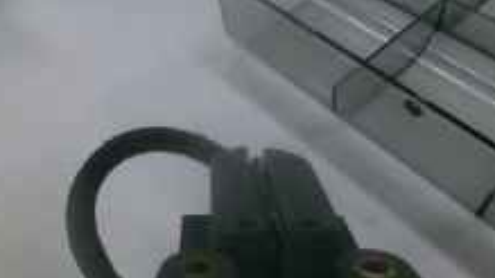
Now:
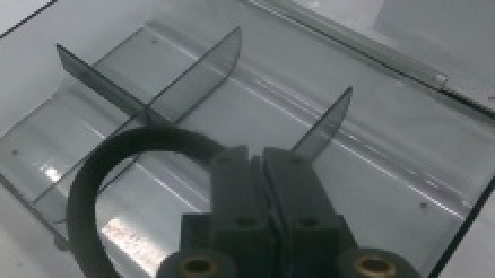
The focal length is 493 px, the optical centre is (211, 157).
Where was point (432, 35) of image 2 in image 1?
out of view
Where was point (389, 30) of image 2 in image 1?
out of view
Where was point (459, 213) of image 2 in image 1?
out of view
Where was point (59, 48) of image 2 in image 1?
out of view
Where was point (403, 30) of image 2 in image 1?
out of view
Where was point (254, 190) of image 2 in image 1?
on the gripper
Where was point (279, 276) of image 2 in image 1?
on the gripper
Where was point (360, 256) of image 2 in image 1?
on the gripper
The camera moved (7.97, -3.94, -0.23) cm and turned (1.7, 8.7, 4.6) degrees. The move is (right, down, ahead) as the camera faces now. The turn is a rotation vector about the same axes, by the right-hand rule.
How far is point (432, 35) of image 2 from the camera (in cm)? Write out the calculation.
Match in image 1: out of view, so can't triangulate
Depth: about 23.9 cm
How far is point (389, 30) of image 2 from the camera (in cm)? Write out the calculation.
Match in image 1: out of view, so can't triangulate
Depth: about 24.4 cm
